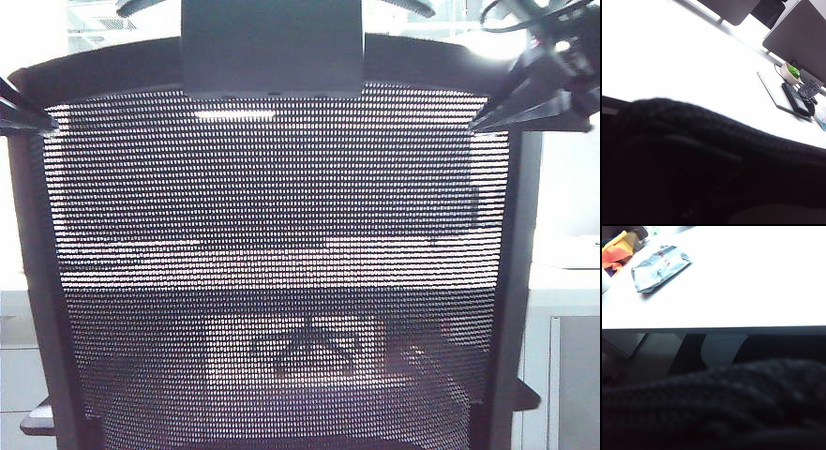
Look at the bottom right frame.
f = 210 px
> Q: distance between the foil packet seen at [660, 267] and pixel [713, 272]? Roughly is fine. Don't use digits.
eleven inches
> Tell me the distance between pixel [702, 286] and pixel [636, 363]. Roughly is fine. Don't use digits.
eighty inches
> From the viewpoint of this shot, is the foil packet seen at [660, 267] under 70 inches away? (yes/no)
yes
